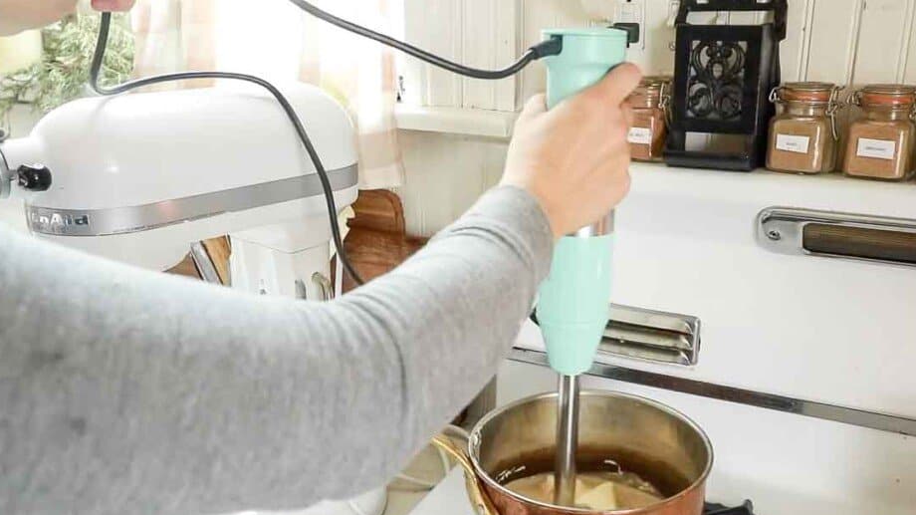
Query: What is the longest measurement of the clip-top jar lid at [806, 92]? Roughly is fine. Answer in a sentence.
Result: The true length of the clip-top jar lid at [806, 92], not its pixel size, is 5 cm.
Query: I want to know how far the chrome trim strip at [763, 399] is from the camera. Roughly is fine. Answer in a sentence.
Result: The estimated depth of the chrome trim strip at [763, 399] from the camera is 116 cm.
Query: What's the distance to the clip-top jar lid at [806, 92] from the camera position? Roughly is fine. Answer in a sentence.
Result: From the viewpoint of this photo, the clip-top jar lid at [806, 92] is 107 cm away.
